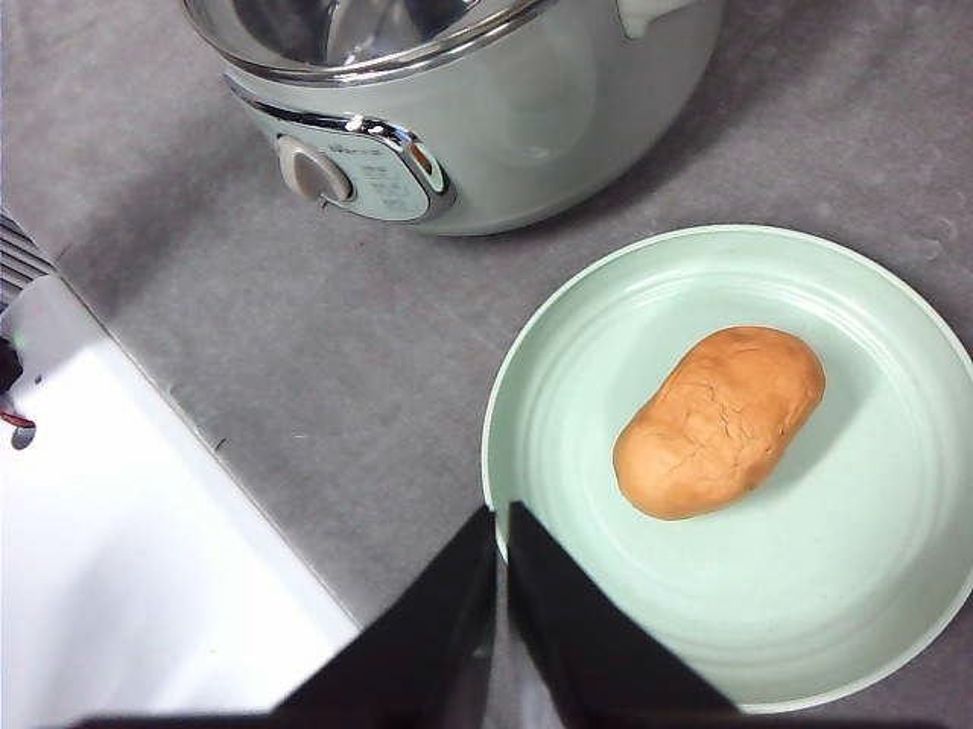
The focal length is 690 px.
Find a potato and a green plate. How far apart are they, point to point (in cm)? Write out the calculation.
Potato: pixel (715, 432), depth ~ 25.4 cm
Green plate: pixel (798, 593), depth ~ 27.3 cm
Offset across the image ~ 7.6 cm
Depth offset = 27.3 - 25.4 = 1.9 cm
Total distance = sqrt(offset across the image**2 + depth offset**2) = sqrt(7.6**2 + 1.9**2) = 7.8 cm
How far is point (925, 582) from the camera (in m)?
0.255
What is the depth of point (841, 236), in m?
0.321
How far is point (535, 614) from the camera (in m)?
0.087
